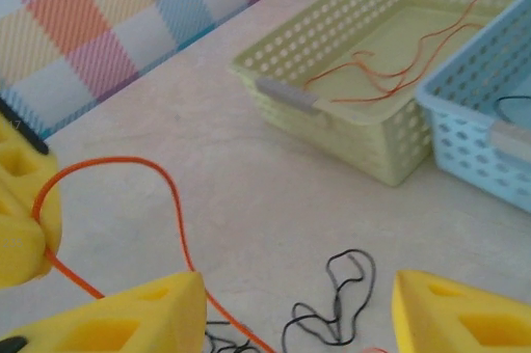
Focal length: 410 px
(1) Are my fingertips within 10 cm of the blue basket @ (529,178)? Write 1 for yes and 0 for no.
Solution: 0
